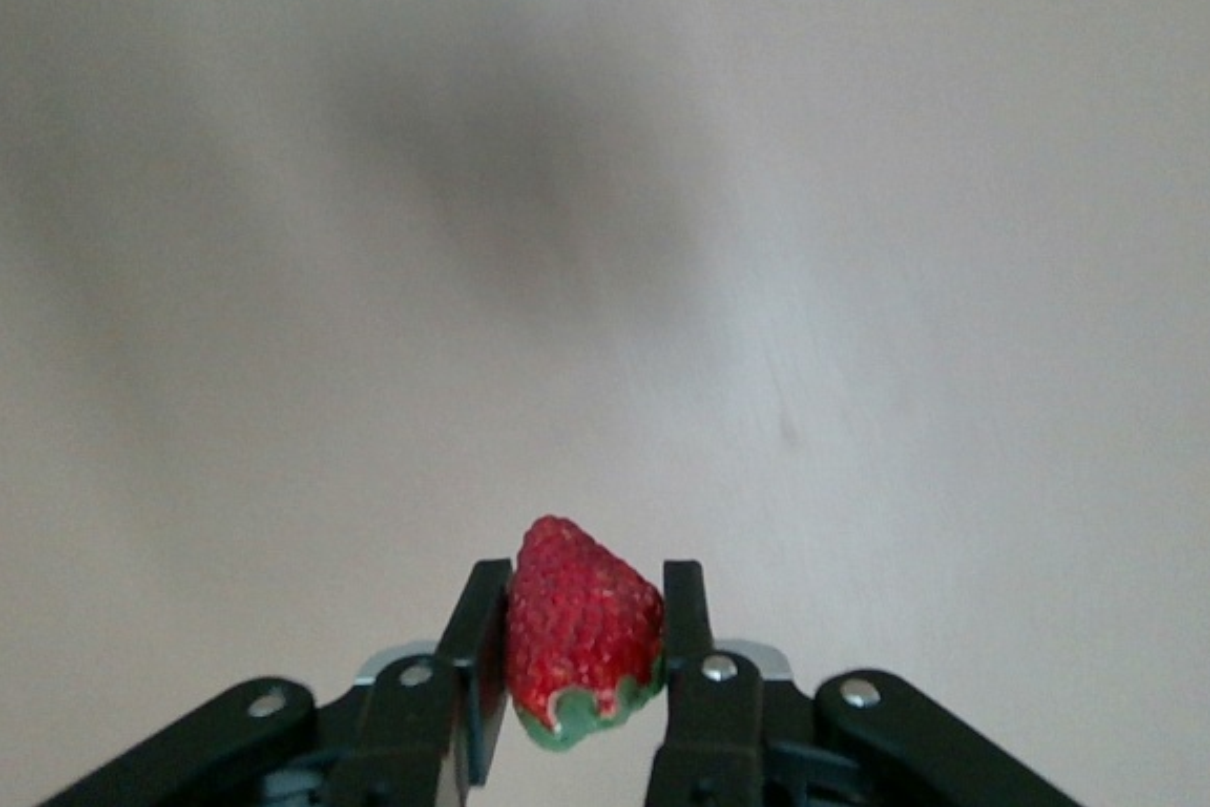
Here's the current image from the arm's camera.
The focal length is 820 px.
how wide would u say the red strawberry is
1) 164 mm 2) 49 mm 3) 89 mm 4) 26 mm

4

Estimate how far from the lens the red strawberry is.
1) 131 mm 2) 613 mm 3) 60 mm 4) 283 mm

1

